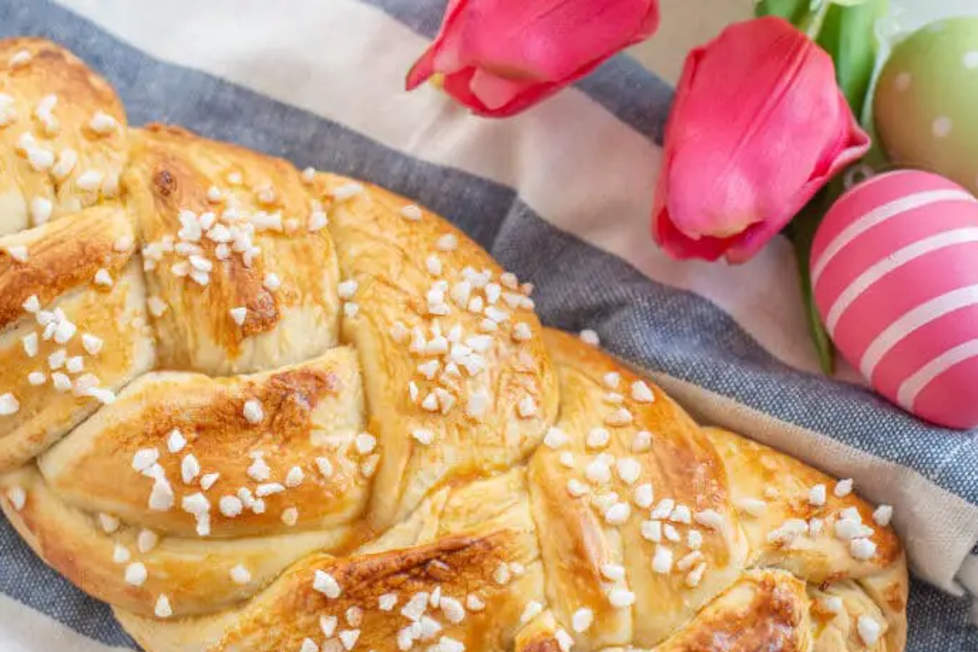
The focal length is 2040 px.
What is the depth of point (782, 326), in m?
0.47
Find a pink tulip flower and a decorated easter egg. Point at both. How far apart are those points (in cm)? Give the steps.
Pink tulip flower: pixel (750, 141), depth ≈ 42.8 cm
Decorated easter egg: pixel (923, 298), depth ≈ 42.4 cm
Difference across the image ≈ 4.8 cm
Depth difference = 42.8 − 42.4 = 0.4 cm
Distance = √(difference across the image² + depth difference²) = √(4.8² + 0.4²) = 4.8 cm
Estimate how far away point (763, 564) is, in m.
0.42
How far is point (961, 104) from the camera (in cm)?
44.3
